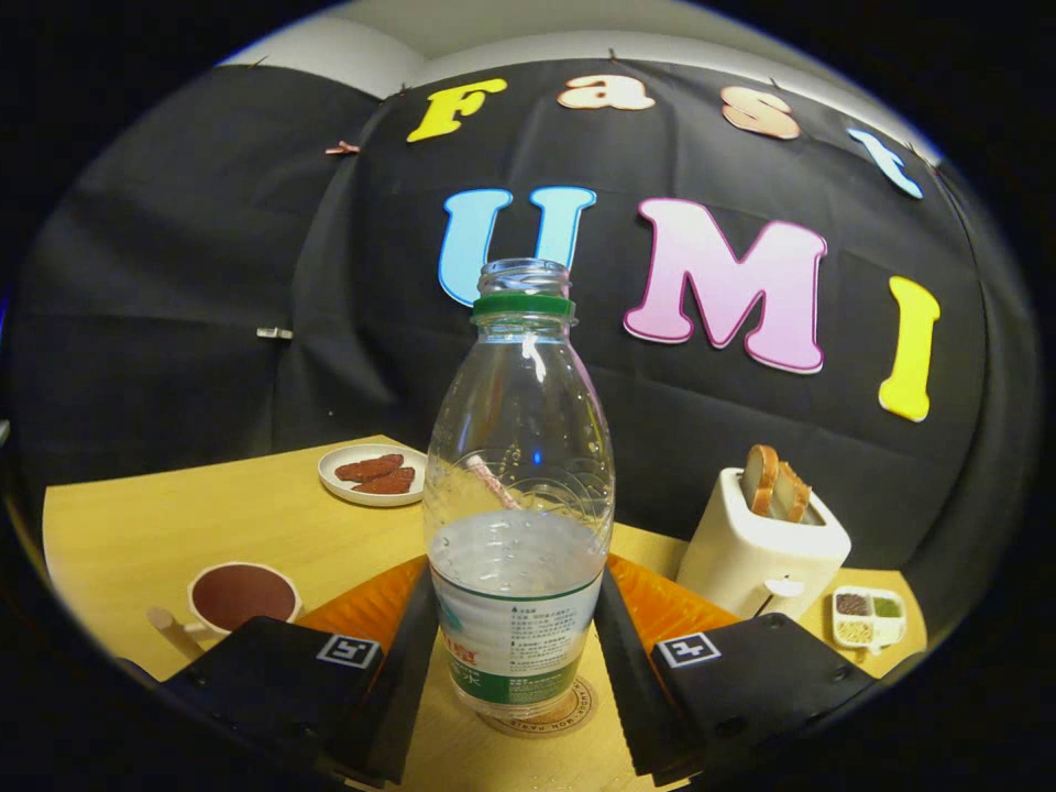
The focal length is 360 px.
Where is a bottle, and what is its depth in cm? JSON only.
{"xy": [518, 480], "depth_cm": 9.5}
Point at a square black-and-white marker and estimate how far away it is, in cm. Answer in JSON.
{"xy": [684, 650], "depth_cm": 6.3}
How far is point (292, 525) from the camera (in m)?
0.363
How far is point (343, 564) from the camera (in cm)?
31.6
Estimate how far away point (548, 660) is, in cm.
9.7
